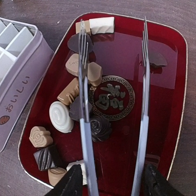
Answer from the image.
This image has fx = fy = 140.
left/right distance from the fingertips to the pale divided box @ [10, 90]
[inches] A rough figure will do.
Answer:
Something like 5 in left.
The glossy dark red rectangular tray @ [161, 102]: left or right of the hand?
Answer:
I'm going with right.
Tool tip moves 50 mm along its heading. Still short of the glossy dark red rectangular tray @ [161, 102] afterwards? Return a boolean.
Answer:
true
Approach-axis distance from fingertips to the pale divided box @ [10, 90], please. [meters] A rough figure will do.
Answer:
That'd be 0.06 m.
